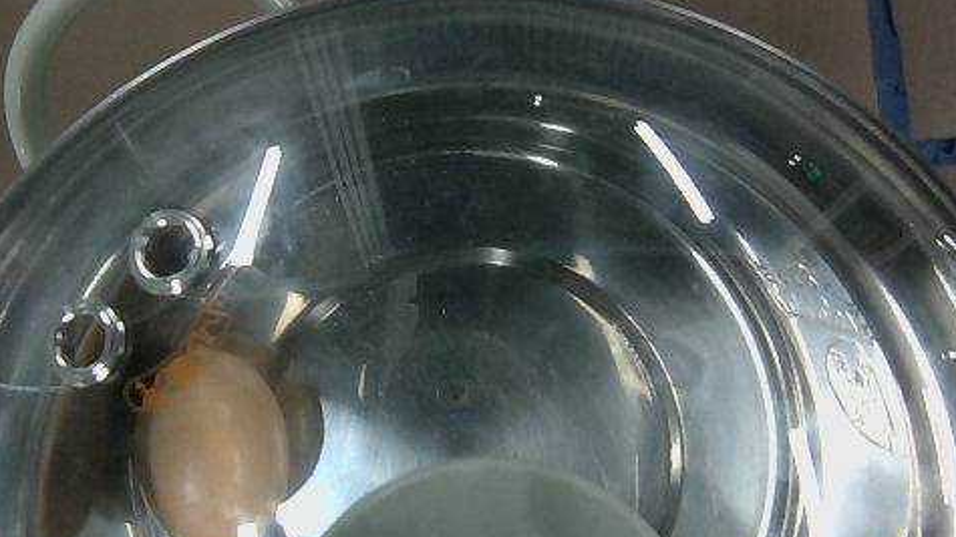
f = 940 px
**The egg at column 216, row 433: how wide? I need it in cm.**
From the image, the width of the egg at column 216, row 433 is estimated at 4.4 centimeters.

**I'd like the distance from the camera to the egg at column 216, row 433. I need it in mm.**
The egg at column 216, row 433 lies at roughly 254 millimeters from the camera.

